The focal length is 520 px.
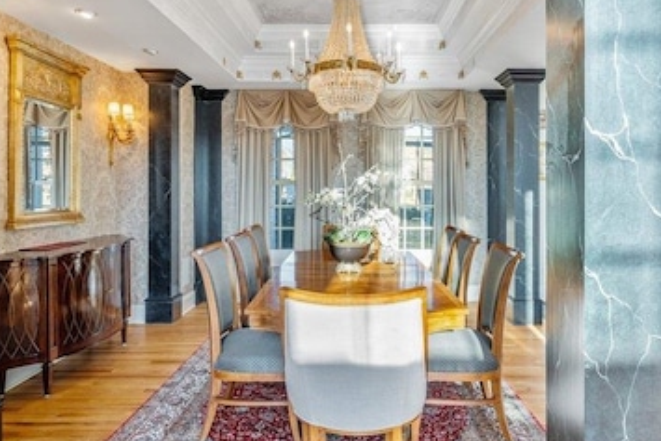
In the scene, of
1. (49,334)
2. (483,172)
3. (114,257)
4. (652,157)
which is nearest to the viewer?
(652,157)

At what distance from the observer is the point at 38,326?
10.8 feet

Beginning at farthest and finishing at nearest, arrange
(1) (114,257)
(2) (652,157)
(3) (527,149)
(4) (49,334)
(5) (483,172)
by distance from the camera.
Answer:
(5) (483,172)
(3) (527,149)
(1) (114,257)
(4) (49,334)
(2) (652,157)

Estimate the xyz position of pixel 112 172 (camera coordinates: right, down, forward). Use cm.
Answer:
(-206, -47, 491)

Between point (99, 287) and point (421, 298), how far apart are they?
276 centimetres

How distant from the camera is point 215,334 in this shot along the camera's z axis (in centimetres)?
266

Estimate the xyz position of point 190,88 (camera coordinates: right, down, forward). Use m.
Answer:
(-1.59, -1.52, 5.83)

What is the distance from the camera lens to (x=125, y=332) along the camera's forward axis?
4476mm

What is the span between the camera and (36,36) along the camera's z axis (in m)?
3.67

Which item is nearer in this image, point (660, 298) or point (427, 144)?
point (660, 298)

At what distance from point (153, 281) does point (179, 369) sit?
61.4 inches

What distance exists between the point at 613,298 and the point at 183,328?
4268 millimetres

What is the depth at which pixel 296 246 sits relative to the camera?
6299 mm

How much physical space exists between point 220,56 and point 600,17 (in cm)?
399

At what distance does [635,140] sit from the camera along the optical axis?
4.39ft

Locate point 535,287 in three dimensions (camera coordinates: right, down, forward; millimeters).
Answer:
(2034, 651, 5180)

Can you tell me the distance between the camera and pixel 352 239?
3507mm

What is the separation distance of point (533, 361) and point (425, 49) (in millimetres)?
3255

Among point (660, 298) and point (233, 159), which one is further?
point (233, 159)

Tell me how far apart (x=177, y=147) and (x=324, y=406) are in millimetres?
3817

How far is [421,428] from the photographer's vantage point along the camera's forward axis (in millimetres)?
2886

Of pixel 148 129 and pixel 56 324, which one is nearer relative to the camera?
pixel 56 324

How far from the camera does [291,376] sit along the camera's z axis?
210cm
